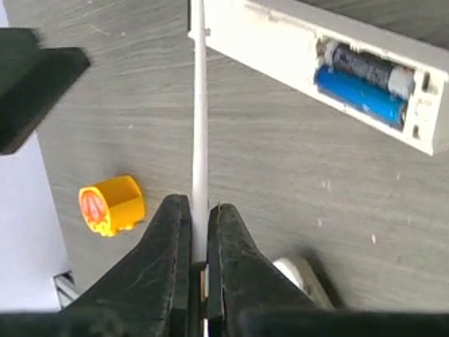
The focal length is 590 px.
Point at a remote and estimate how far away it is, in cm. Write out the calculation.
Location: (274, 33)
Edge pixels: (314, 99), (341, 17)
Span in pixels = √((341 - 314)² + (99 - 17)²) = 86 px
Real span ≈ 3.4 cm
Depth = focal length · real span / span in pixels = 590 · 3.4 / 86 = 23.3 cm
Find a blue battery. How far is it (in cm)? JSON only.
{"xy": [360, 96], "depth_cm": 21.5}
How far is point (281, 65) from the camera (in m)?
0.249
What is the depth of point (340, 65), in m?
0.222
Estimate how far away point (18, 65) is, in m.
0.242
